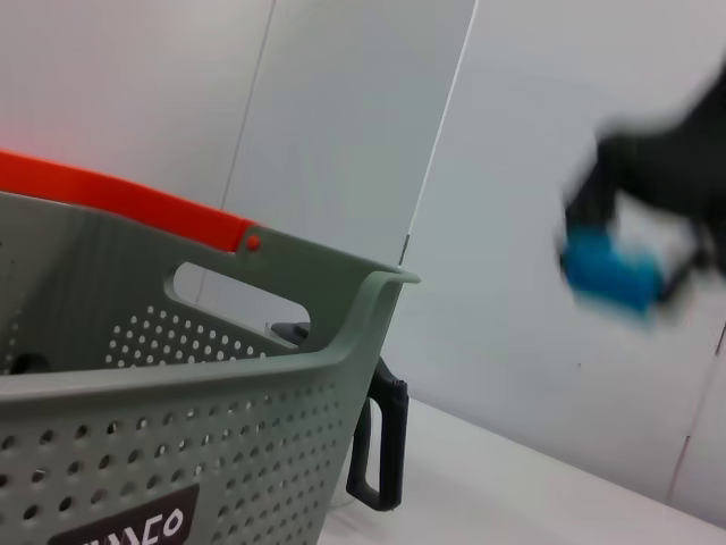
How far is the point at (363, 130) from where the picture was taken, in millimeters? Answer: 831 mm
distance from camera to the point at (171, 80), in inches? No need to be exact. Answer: 22 in
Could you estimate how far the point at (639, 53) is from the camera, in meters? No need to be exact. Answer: 0.81 m
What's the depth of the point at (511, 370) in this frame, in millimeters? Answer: 867 mm
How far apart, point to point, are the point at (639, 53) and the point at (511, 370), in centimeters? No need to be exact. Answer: 40 cm
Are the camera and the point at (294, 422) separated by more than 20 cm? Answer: Yes
